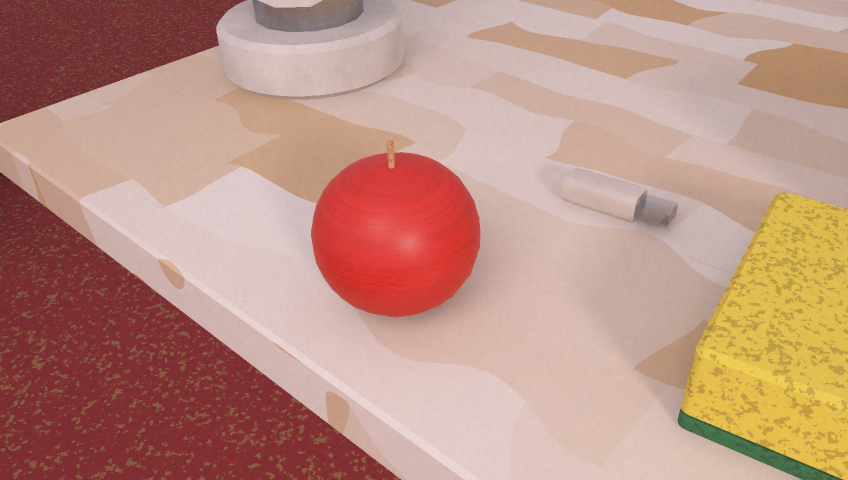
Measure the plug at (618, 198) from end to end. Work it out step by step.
Real span ~ 5.2 cm
Opposite edges: (563, 182), (675, 215)
Apparent span = sqrt((675 - 563)**2 + (215 - 182)**2) = 117 px
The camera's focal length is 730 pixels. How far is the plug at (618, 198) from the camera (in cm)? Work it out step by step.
Distance = focal length * real span / apparent span = 730 * 5.2 / 117 = 32.4 cm
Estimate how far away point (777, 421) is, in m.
0.214
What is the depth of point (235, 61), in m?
0.451
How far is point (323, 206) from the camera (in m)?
0.264
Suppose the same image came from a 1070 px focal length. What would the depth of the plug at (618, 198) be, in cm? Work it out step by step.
Distance = focal length * real span / apparent span = 1070 * 5.2 / 117 = 47.6 cm
